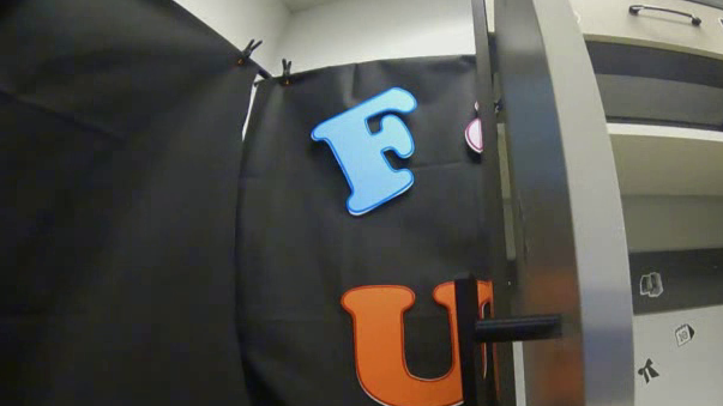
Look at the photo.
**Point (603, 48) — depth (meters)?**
0.375m.

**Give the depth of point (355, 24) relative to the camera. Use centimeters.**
125.7cm.

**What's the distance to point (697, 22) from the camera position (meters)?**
0.323m.

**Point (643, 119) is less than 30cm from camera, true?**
No.

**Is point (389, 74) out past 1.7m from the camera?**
No.

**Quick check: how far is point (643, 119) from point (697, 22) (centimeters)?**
25.2cm.

